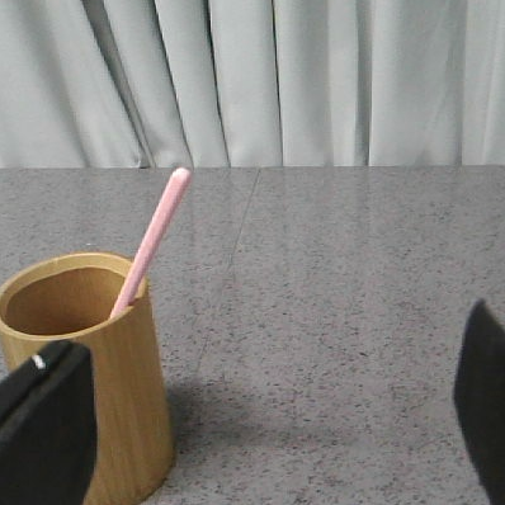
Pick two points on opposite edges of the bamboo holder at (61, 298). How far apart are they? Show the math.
True span: about 15.0 cm
Edge pixels: (55, 257), (137, 503)
Apparent span = sqrt((137 - 55)^2 + (503 - 257)^2) = 259 px
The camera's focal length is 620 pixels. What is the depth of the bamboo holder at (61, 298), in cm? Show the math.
Distance = focal length * true span / apparent span = 620 * 15.0 / 259 = 35.9 cm
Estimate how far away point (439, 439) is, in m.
0.397
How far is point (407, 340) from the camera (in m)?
0.484
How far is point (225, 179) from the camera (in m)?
0.780
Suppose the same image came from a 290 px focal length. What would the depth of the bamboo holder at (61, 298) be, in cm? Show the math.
Distance = focal length * true span / apparent span = 290 * 15.0 / 259 = 16.8 cm
